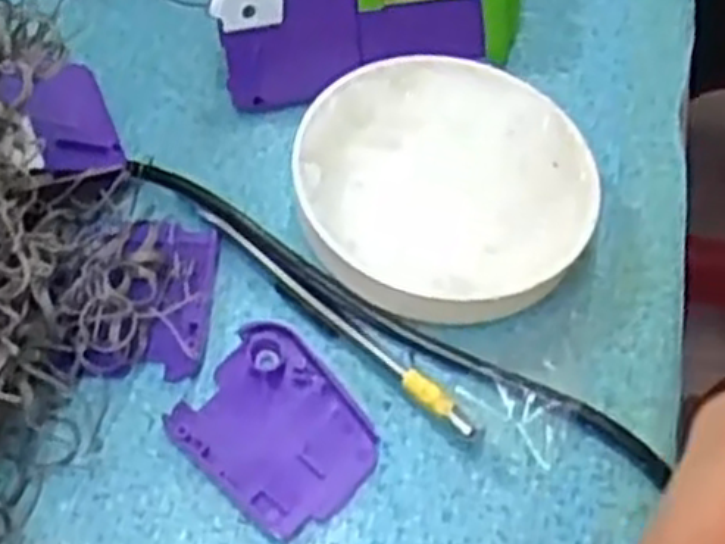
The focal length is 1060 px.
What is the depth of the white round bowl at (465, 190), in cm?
38.7
